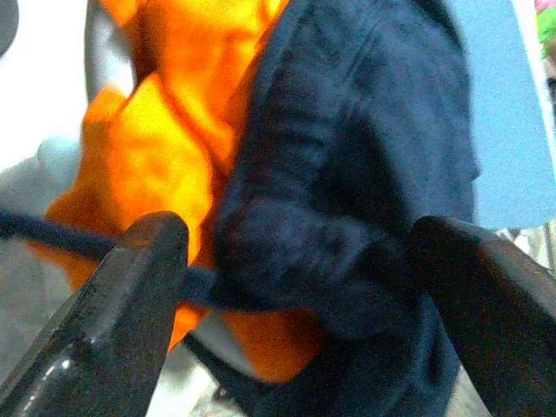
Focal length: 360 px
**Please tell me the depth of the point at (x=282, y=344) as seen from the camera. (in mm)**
The camera is 125 mm from the point at (x=282, y=344).

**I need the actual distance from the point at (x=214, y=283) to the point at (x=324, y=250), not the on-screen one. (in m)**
That's roughly 0.04 m.

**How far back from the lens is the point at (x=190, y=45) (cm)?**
Looks like 12 cm.

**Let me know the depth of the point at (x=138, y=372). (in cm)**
That's 7 cm.

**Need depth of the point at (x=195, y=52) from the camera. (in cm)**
I'd say 12 cm.

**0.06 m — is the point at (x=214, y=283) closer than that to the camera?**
no

